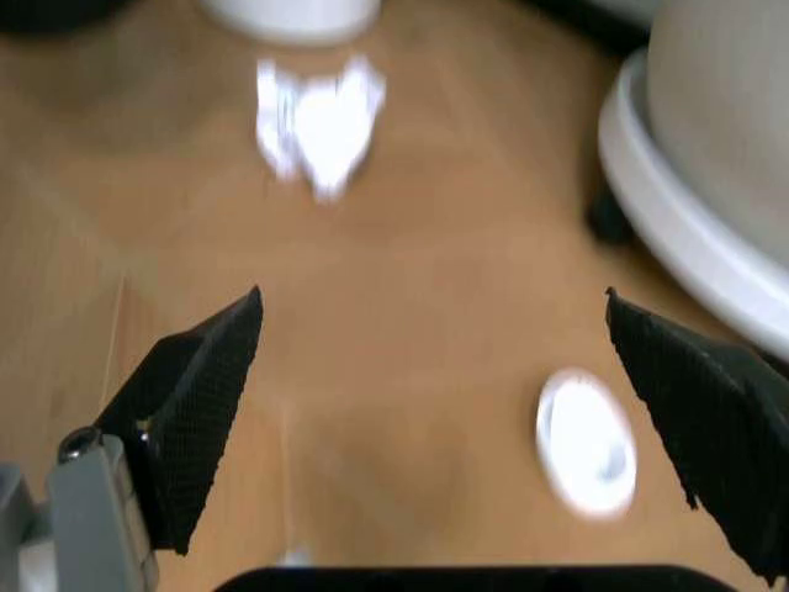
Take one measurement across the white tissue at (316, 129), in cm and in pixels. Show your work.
Actual size ≈ 13.5 cm
Edge pixels: (257, 129), (371, 129)
Size in the image = 371 - 257 = 114 px
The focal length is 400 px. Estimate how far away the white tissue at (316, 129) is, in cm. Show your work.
Depth = focal length × actual size / size in the image = 400 × 13.5 / 114 = 47.4 cm
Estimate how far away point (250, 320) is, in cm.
11.1
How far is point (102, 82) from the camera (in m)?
0.49
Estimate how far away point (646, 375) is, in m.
0.10
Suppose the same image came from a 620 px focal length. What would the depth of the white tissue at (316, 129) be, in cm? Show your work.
Depth = focal length × actual size / size in the image = 620 × 13.5 / 114 = 73.4 cm
